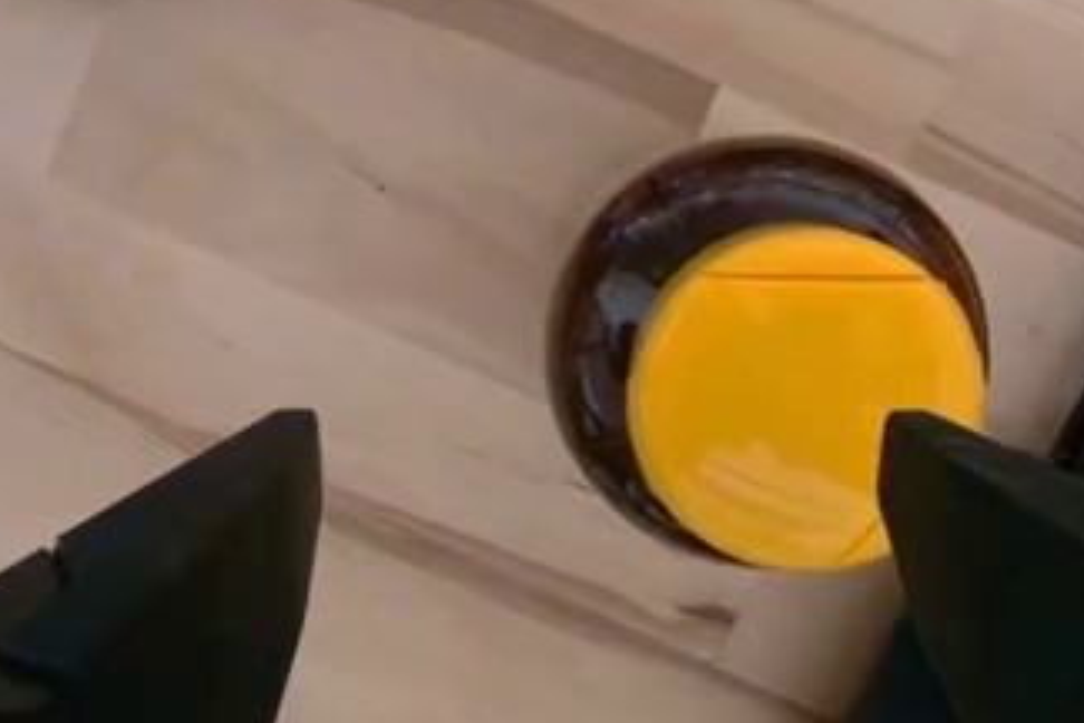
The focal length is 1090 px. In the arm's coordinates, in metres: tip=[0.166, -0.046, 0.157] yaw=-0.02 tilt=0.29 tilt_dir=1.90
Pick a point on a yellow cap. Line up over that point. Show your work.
Yellow cap: at (804, 393)
Spot straight below the gripper: (619, 373)
Gap right in the picture ≈ 0.024 m
Gap up in the picture ≈ -0.002 m
Picture right, in the arm's axes = (cos(yaw), sin(yaw)) = (cos(-0.02), sin(-0.02)) = (1.000, -0.020)
Picture up, in the arm's axes = (-sin(yaw), cos(yaw)) = (0.020, 1.000)
Move = gap right × picture right + gap up × picture up = 0.024 × (1.000, -0.020) + (-0.002) × (0.020, 1.000) = (0.024, -0.002) m
New position = tip + move = (0.166, -0.046) + (0.024, -0.002) = (0.190, -0.048) m
Length of the move = √(0.024² + (-0.002)²) = 0.024 m
Lined up already (within 0.02 m)? 0.024 ≥ 0.02, so no
